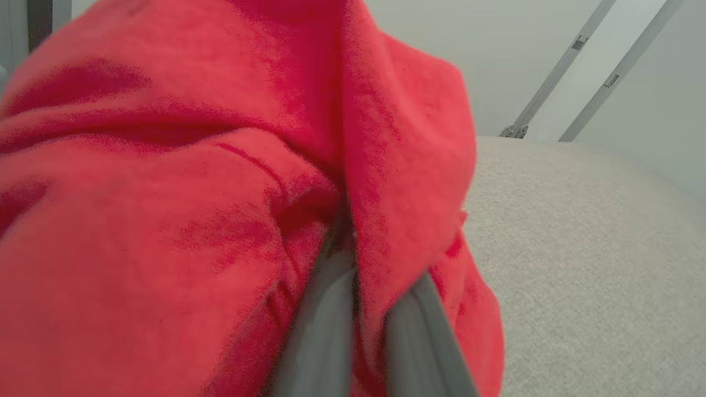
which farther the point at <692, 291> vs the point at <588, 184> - the point at <588, 184>
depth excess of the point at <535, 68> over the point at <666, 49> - 26 cm
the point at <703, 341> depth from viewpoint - 26 cm
